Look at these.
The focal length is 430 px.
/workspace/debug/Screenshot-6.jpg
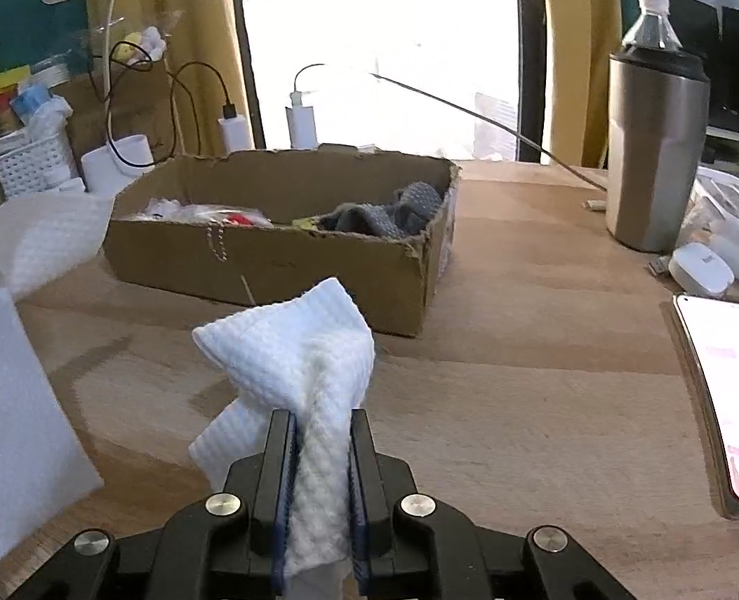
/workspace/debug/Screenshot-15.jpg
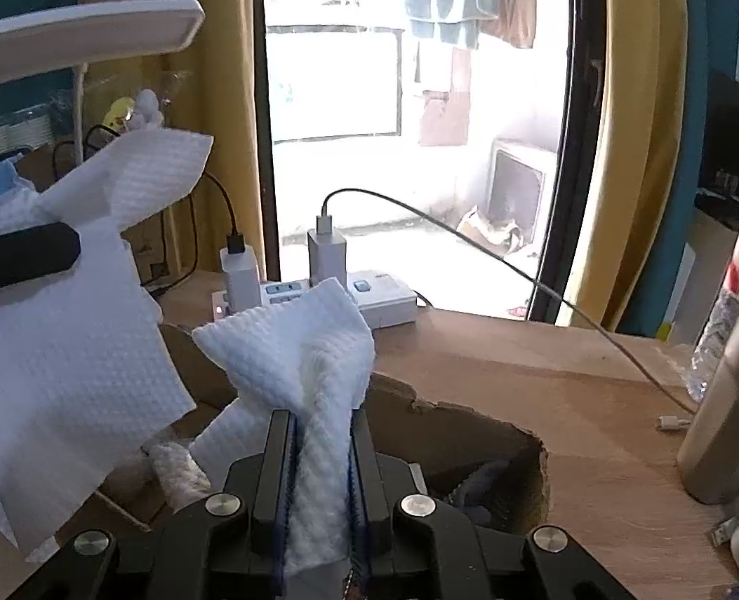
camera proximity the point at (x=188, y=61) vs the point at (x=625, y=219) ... the point at (x=188, y=61)
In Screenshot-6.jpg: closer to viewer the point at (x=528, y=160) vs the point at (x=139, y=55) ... the point at (x=139, y=55)
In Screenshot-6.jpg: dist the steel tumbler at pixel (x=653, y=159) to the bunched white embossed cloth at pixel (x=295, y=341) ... 300mm
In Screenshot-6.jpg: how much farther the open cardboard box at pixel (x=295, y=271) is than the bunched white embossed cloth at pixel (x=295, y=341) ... 104mm
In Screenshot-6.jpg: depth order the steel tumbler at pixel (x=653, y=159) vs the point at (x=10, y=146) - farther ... the point at (x=10, y=146)
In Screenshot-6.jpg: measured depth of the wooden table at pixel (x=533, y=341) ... 242mm
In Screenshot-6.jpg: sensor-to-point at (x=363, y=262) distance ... 221mm
